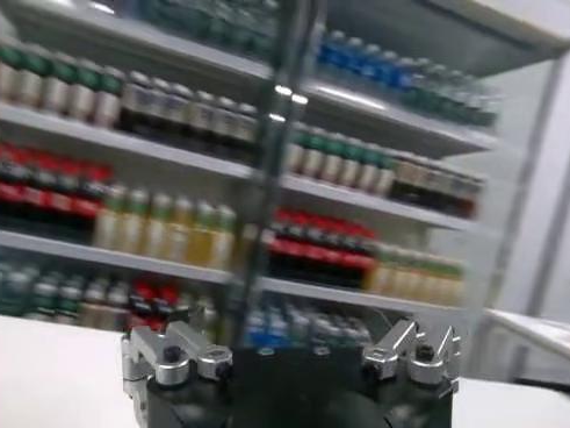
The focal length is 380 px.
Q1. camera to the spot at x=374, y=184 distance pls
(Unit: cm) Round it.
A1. Somewhere near 146 centimetres.

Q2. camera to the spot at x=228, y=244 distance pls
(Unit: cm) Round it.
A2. Somewhere near 128 centimetres.

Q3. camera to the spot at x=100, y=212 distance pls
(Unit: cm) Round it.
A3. Somewhere near 116 centimetres.

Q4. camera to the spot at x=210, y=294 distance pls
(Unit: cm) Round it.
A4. Somewhere near 142 centimetres.

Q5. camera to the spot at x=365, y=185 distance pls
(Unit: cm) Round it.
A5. Somewhere near 145 centimetres.

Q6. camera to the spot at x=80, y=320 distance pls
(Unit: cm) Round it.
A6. Somewhere near 115 centimetres.

